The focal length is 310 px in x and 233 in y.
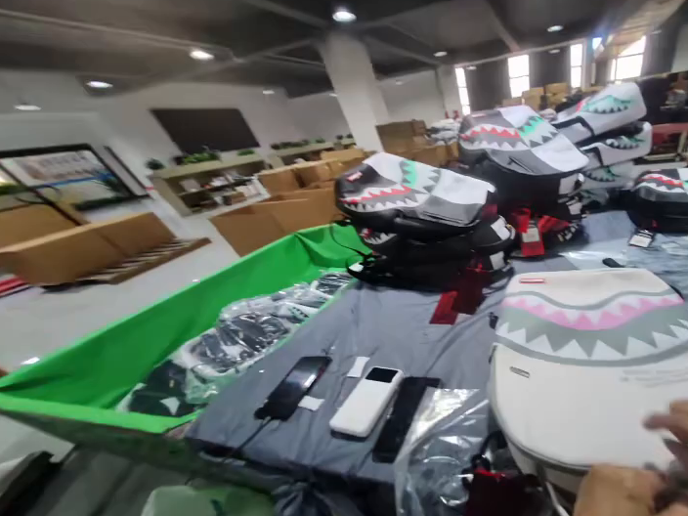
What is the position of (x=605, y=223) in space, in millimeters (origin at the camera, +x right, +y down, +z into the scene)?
(967, -179, 920)

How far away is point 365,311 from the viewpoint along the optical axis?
0.88 m

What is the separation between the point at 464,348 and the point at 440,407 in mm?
184

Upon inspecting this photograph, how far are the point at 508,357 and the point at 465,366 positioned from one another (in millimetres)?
167

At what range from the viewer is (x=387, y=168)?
982 millimetres

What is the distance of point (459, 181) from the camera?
0.92 metres

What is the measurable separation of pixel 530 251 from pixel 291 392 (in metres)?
0.80

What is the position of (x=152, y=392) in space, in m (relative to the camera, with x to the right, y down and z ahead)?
(-0.893, 0.901, 1.984)

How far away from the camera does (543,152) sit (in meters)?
0.83

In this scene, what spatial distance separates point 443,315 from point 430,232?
31.0 cm

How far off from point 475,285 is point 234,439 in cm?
62.0

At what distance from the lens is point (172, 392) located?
1.87m

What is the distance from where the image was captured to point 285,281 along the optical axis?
9.569 feet

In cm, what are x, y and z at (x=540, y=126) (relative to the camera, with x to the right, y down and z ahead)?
(63.9, -60.2, 89.3)

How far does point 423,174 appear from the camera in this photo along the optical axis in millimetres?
946

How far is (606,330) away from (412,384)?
0.37 m

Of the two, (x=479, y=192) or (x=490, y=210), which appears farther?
(x=479, y=192)

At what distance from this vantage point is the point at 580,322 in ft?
1.38

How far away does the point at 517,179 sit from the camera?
87.3cm
